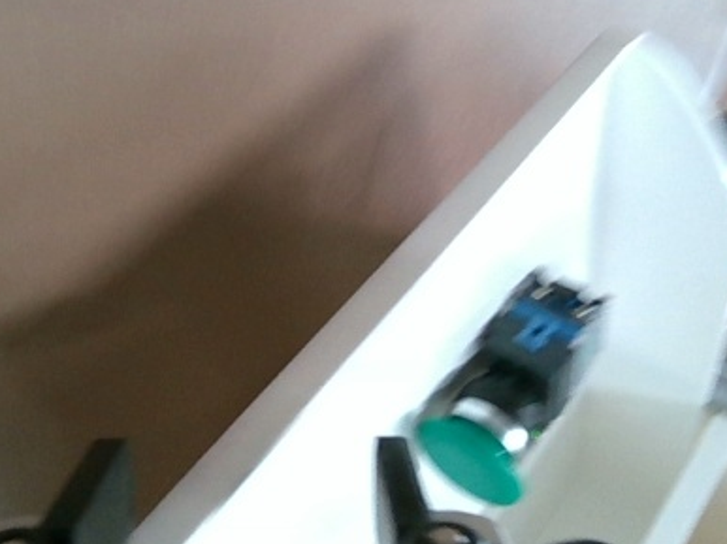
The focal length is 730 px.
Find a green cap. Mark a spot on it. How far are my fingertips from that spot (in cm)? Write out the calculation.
Where the fingertips would meet: pixel (253, 474), depth ≈ 16.4 cm
Green cap: pixel (458, 445), depth ≈ 24.6 cm
Ahead = object depth - fingertip depth = 24.6 - 16.4 = 8.2 cm
Right of the fingertips ≈ 6.4 cm
Down from the fingertips ≈ 2.1 cm
Straight-line distance = √(ahead² + right² + down²) = √(8.2² + 6.4² + 2.1²) = 10.6 cm
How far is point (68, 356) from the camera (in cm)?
22.3
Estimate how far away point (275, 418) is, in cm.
17.1
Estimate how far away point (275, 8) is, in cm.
22.9
